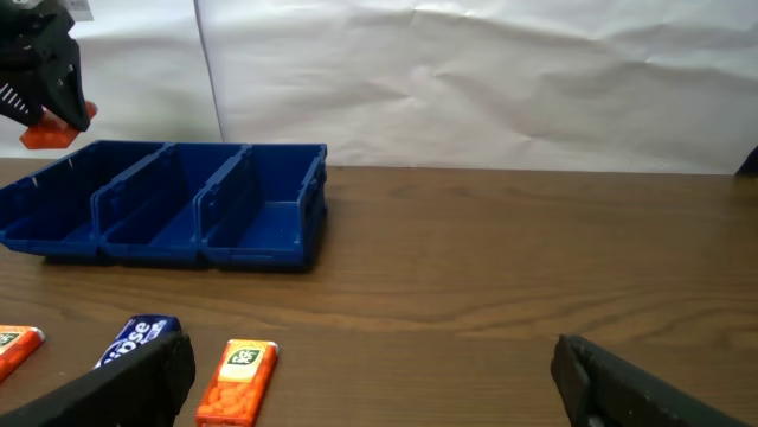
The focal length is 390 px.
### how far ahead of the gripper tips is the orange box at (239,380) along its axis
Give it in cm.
The orange box at (239,380) lies ahead of the gripper tips, along the gripper axis, by 10.4 centimetres.

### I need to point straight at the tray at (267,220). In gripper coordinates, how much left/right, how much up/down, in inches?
Aligning the claw with the tray at (267,220) in the gripper's own frame takes 5.5 inches to the left and 6.0 inches down.

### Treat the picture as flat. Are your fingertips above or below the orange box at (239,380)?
In the picture, the fingertips are above the orange box at (239,380).

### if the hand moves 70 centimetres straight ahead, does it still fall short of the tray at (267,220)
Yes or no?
No.

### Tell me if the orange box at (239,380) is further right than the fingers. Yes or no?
No.

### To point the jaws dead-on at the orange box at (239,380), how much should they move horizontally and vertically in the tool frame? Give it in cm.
In the tool frame, pointing the fingers straight at the orange box at (239,380) calls for a shift of 9.6 centimetres to the left and 14.9 centimetres down.

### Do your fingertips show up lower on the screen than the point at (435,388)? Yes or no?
No.

